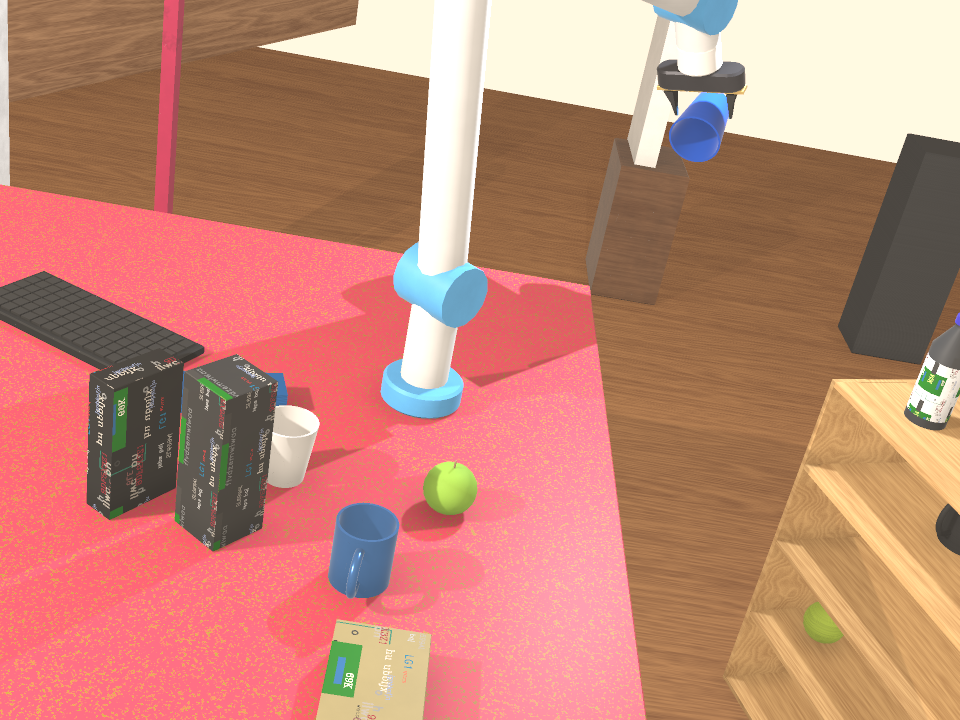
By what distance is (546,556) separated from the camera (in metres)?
1.387

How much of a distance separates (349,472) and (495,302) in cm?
56.8

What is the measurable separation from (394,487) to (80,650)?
437 mm

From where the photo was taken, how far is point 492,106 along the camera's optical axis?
5421 millimetres

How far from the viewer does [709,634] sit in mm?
2475

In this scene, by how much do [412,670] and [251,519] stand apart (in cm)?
29.0

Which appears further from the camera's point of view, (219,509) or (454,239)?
(454,239)

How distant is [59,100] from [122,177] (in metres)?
0.753

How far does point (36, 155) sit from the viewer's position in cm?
402.2

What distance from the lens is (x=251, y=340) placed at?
5.580 ft

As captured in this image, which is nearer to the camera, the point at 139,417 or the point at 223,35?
the point at 139,417

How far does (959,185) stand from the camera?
3518 millimetres

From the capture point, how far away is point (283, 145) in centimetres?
451.7

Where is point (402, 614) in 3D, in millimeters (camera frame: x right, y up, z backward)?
(-81, -267, -1257)

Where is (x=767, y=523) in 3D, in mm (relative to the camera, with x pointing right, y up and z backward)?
(689, -392, -2871)

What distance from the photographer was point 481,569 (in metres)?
1.345

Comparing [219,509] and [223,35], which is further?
[223,35]

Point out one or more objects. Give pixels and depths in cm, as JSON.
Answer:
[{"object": "cup", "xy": [291, 448], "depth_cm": 137.6}, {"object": "box", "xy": [224, 450], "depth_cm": 123.0}]
